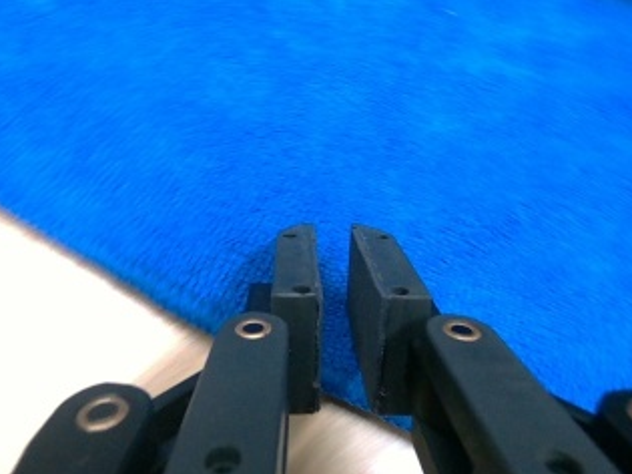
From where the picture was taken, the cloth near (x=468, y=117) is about 19 cm away.
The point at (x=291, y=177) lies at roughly 16 cm from the camera.
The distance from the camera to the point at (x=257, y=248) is 14 cm.
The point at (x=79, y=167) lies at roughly 15 cm from the camera.
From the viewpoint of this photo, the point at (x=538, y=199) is 18 cm away.
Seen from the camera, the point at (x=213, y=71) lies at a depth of 18 cm.
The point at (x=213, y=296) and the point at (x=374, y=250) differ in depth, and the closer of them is the point at (x=374, y=250).
